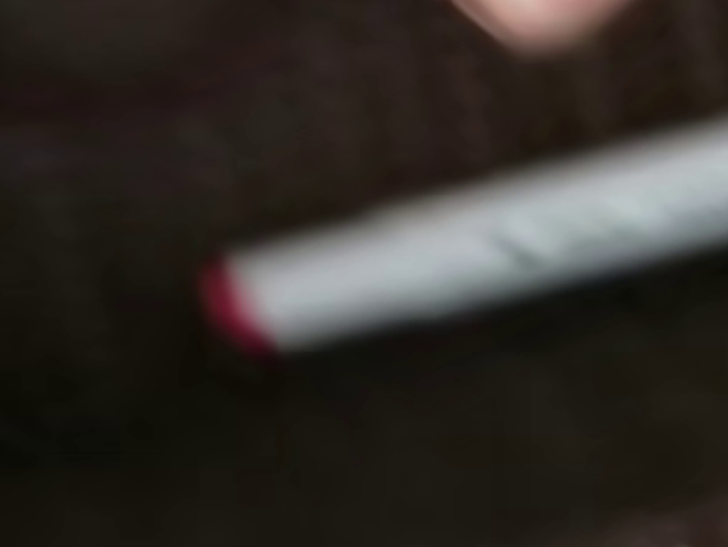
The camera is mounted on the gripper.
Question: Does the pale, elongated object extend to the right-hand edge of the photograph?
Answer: Yes, it does.

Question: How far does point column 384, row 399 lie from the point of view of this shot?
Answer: roughly 9 inches

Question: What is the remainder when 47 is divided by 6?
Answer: The remainder is 5.

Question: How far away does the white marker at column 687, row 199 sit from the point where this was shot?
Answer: roughly 10 inches

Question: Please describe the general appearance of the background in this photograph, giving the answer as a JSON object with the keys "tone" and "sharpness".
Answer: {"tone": "dark", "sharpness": "blurred"}

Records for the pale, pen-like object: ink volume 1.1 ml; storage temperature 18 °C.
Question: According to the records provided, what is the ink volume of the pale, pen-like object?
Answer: 1.1 ml

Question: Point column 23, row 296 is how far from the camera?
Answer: roughly 10 inches

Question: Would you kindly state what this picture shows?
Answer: The picture shows a blurred close-up of a pale, pen-like object with a reddish-pink tip against a dark background, with part of a pinkish, rounded shape at the top edge.

